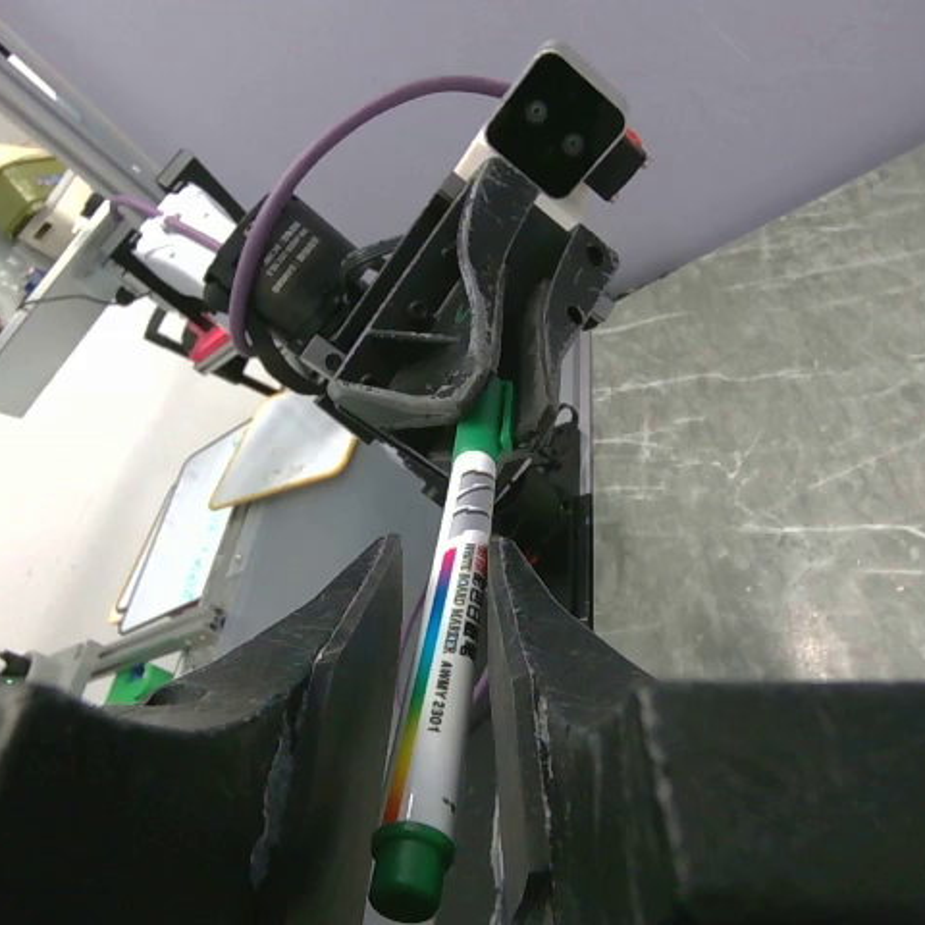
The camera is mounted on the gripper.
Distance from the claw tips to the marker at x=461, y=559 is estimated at 1.3 centimeters.
